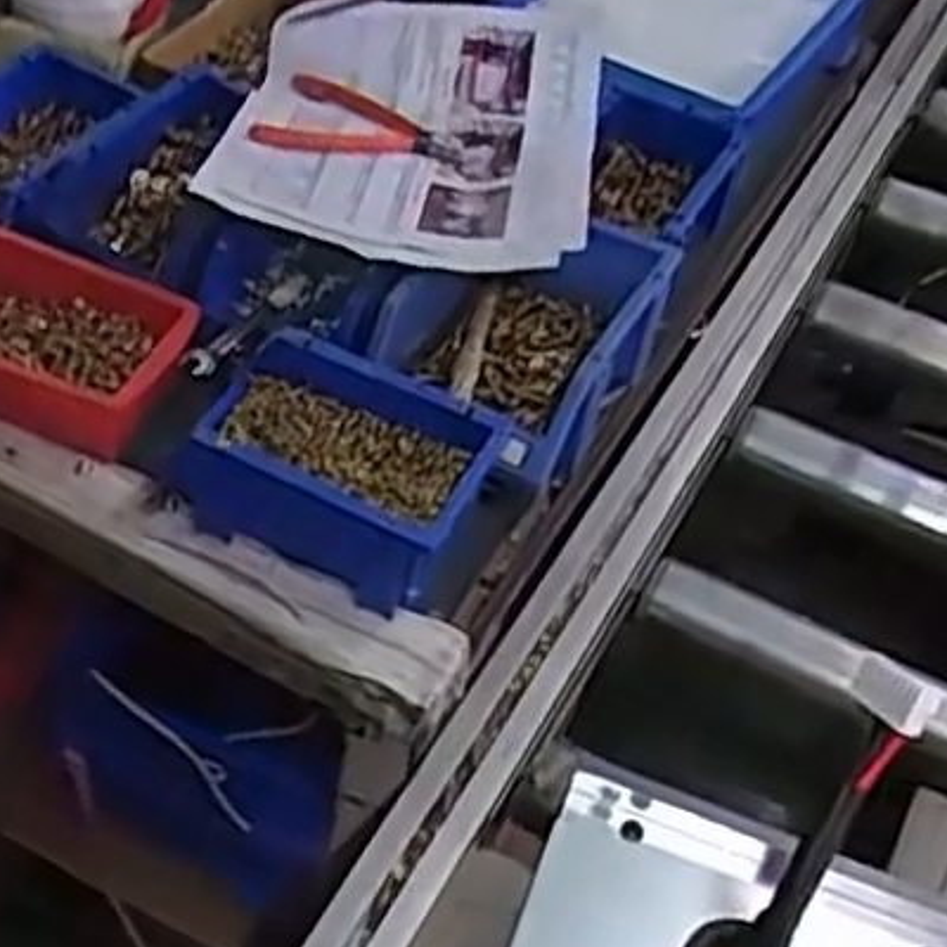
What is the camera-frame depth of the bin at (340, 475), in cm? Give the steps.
Edges: (206, 409), (467, 537)
Actual size across the view ≈ 15.2 cm
Apparent size = √((467 - 206)² + (537 - 409)²) = 291 px
Focal length ≈ 1450 px
Distance from the camera = focal length · actual size / apparent size = 1450 · 15.2 / 291 = 75.7 cm
